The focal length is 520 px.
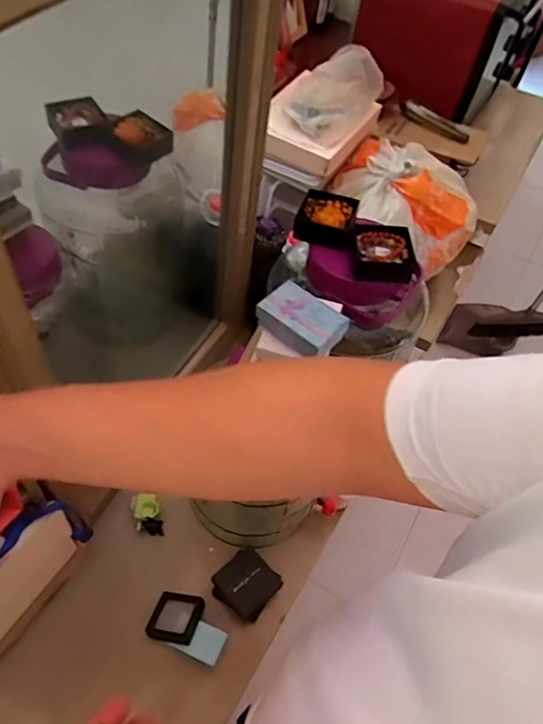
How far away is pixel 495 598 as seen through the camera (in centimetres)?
21.9

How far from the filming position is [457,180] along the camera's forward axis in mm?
1082

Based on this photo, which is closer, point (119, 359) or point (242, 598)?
point (242, 598)

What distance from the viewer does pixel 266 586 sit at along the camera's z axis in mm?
775

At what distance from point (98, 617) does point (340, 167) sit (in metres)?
0.913

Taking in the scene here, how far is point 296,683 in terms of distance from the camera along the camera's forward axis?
0.366 m

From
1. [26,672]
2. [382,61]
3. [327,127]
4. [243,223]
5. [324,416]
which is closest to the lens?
[324,416]

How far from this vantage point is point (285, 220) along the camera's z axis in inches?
42.17

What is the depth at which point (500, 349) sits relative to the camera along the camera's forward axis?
196.9 centimetres

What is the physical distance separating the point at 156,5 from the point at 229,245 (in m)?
0.591

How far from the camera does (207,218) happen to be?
100.8 cm

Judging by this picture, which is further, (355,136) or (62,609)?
(355,136)

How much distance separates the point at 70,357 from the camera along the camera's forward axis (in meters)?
0.983

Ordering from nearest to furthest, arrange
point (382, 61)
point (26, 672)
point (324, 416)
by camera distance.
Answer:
point (324, 416) → point (26, 672) → point (382, 61)

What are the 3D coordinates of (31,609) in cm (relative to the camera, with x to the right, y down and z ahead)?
(-35.9, 36.9, 73.1)

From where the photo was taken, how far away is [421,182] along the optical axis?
1019 mm

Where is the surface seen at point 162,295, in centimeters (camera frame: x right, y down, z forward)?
(-22.7, -13.3, 108.0)

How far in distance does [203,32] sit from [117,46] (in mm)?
234

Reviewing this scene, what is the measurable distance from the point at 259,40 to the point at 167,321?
1.845 feet

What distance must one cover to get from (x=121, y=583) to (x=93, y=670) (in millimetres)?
128

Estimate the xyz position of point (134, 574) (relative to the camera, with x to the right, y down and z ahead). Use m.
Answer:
(-0.224, 0.346, 0.809)

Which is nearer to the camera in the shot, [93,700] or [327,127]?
[93,700]

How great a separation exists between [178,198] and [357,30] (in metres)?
0.686
